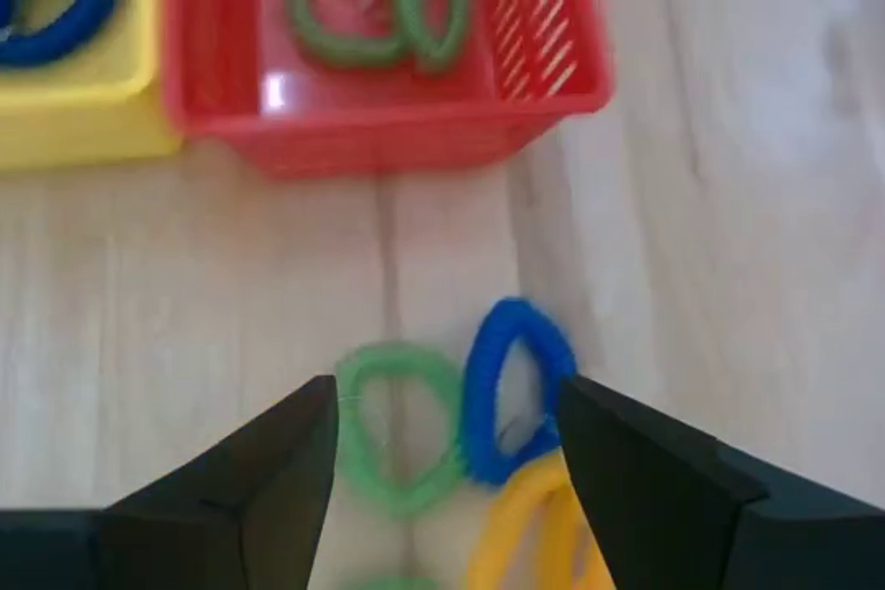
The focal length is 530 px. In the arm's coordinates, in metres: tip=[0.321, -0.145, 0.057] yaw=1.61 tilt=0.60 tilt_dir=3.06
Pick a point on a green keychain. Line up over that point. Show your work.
Green keychain: at (397, 430)
Going straight down, the gripper lands at: (407, 408)
Offset right in the picture ≈ -0.003 m
Offset up in the picture ≈ -0.007 m
Picture right, in the arm's axes = (cos(yaw), sin(yaw)) = (cos(1.61), sin(1.61)) = (-0.039, 0.999)
Picture up, in the arm's axes = (-sin(yaw), cos(yaw)) = (-0.999, -0.039)
Move = offset right × picture right + offset up × picture up = -0.003 × (-0.039, 0.999) + (-0.007) × (-0.999, -0.039) = (0.007, -0.003) m
Target = tip + move = (0.321, -0.145) + (0.007, -0.003) = (0.328, -0.148) m
Length of the move = √(0.007² + (-0.003)²) = 0.008 m
Already lined up (within 0.02 m)? 0.008 < 0.02, so yes
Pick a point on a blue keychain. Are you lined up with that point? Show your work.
Blue keychain: at (508, 385)
Going straight down, the gripper lands at: (407, 408)
Offset right in the picture ≈ 0.035 m
Offset up in the picture ≈ 0.008 m
Picture right, in the arm's axes = (cos(yaw), sin(yaw)) = (cos(1.61), sin(1.61)) = (-0.039, 0.999)
Picture up, in the arm's axes = (-sin(yaw), cos(yaw)) = (-0.999, -0.039)
Move = offset right × picture right + offset up × picture up = 0.035 × (-0.039, 0.999) + 0.008 × (-0.999, -0.039) = (-0.009, 0.035) m
Target = tip + move = (0.321, -0.145) + (-0.009, 0.035) = (0.312, -0.110) m
Length of the move = √((-0.009)² + 0.035²) = 0.036 m
Lined up (within 0.02 m)? 0.036 ≥ 0.02, so no
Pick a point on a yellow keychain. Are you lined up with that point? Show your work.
Yellow keychain: at (549, 535)
Going straight down, the gripper lands at: (407, 408)
Offset right in the picture ≈ 0.043 m
Offset up in the picture ≈ -0.039 m
Picture right, in the arm's axes = (cos(yaw), sin(yaw)) = (cos(1.61), sin(1.61)) = (-0.039, 0.999)
Picture up, in the arm's axes = (-sin(yaw), cos(yaw)) = (-0.999, -0.039)
Move = offset right × picture right + offset up × picture up = 0.043 × (-0.039, 0.999) + (-0.039) × (-0.999, -0.039) = (0.037, 0.044) m
Target = tip + move = (0.321, -0.145) + (0.037, 0.044) = (0.358, -0.101) m
Length of the move = √(0.037² + 0.044²) = 0.057 m
Lined up (within 0.02 m)? 0.057 ≥ 0.02, so no
